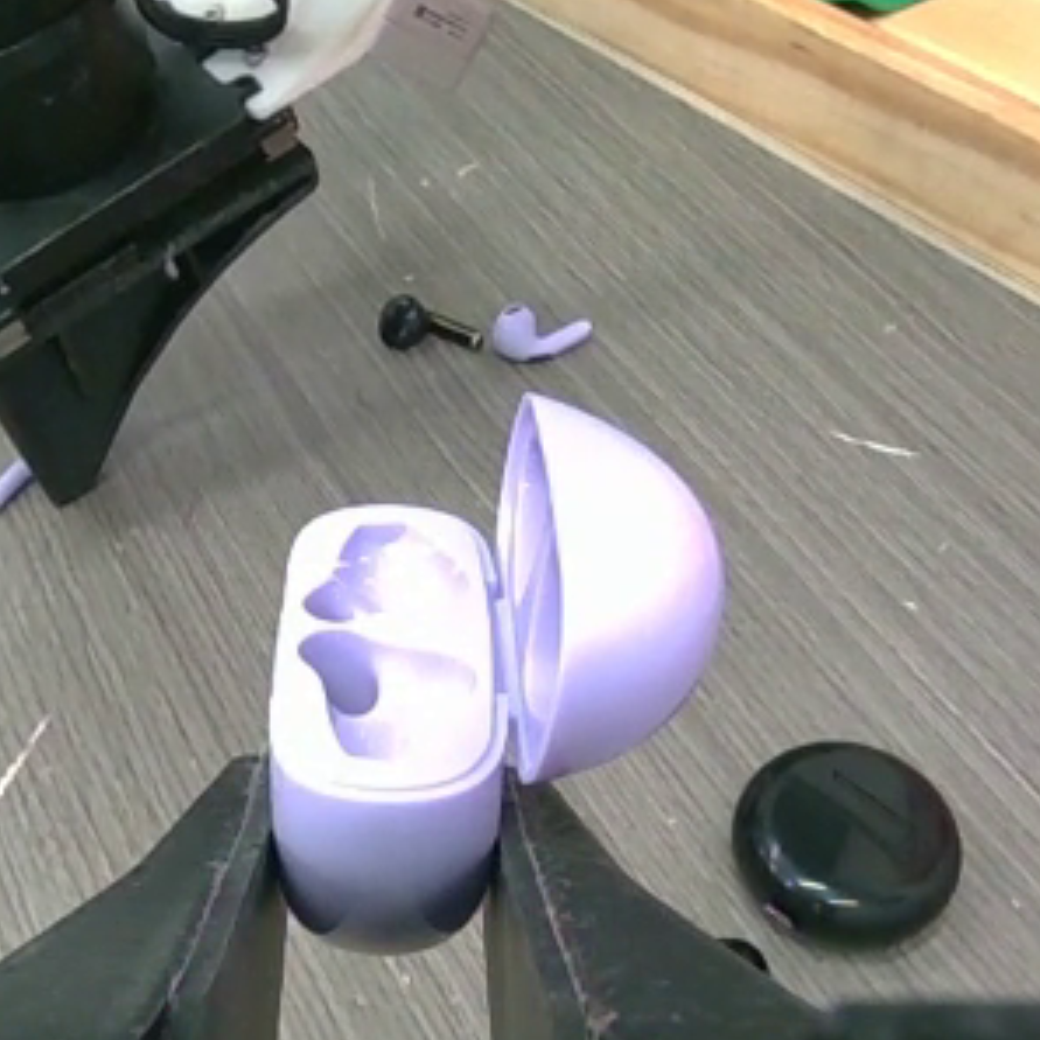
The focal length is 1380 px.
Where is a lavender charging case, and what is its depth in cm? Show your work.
Pixel: (449, 663)
Edges: (274, 835), (653, 456)
Span in pixels = √((653 - 274)² + (835 - 456)²) = 536 px
Real span ≈ 4.6 cm
Depth = focal length · real span / span in pixels = 1380 · 4.6 / 536 = 11.8 cm
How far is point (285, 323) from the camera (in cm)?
44.3
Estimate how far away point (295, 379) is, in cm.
42.5
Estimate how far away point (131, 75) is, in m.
0.299
